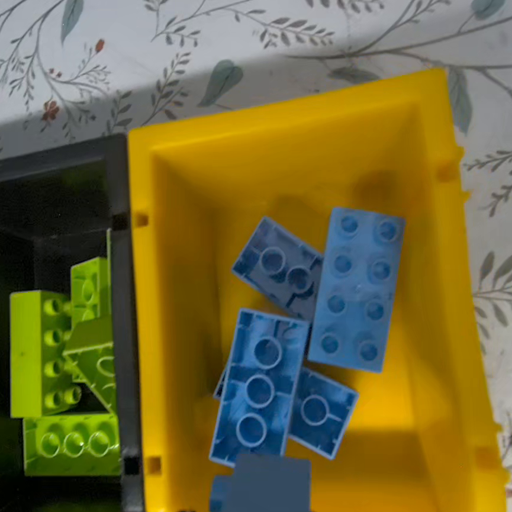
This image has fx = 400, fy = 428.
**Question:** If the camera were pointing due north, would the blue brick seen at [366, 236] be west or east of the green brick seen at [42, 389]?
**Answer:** east

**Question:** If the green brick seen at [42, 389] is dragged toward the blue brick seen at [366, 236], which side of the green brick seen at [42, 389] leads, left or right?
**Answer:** right

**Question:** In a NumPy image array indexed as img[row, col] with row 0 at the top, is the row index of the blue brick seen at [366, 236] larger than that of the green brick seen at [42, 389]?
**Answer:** no

